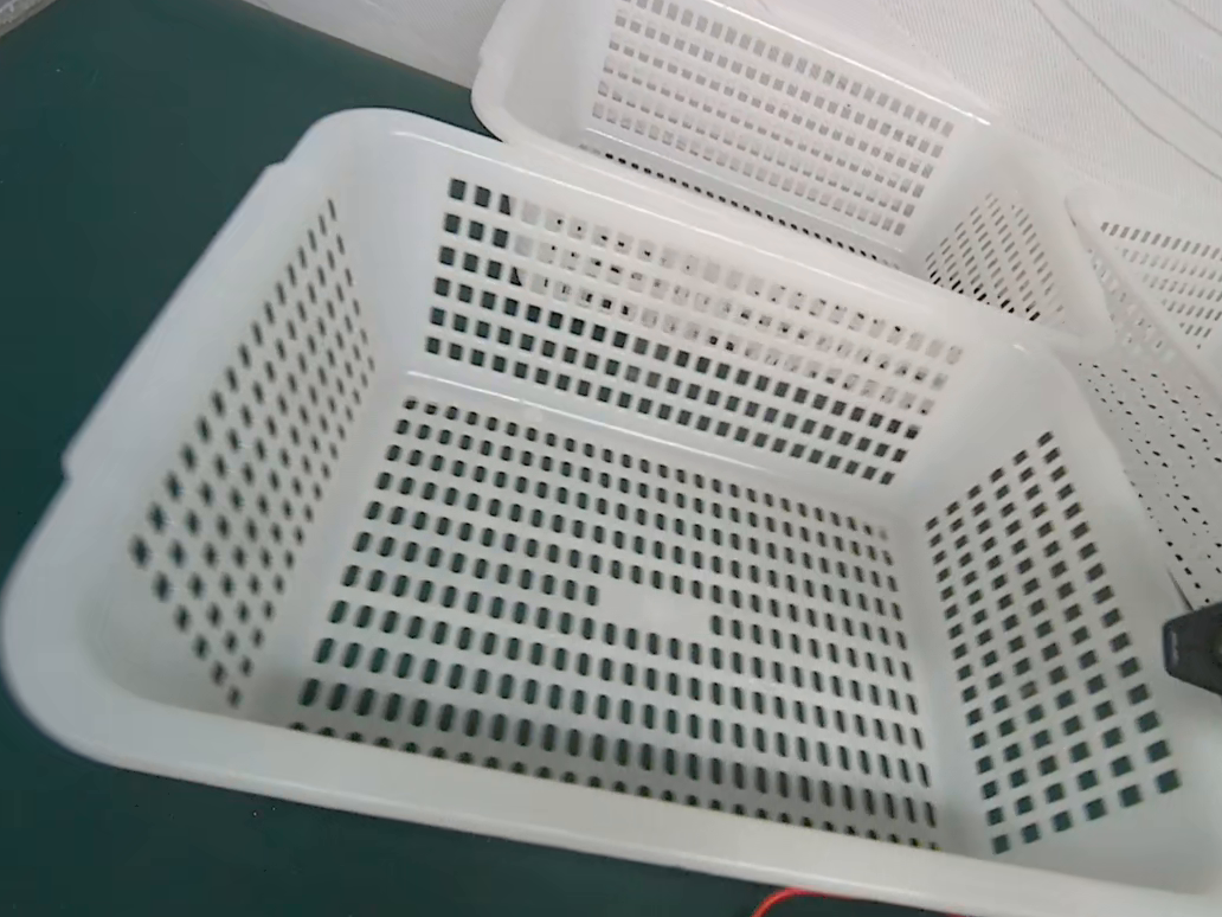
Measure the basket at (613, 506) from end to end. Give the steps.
True span ~ 34.4 cm
Edge pixels: (94, 412), (1178, 603)
Span in the image = sqrt((1178 - 94)**2 + (603 - 412)**2) = 1101 px
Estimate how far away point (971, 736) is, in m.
0.341
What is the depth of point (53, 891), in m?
0.228
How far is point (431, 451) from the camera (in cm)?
35.9
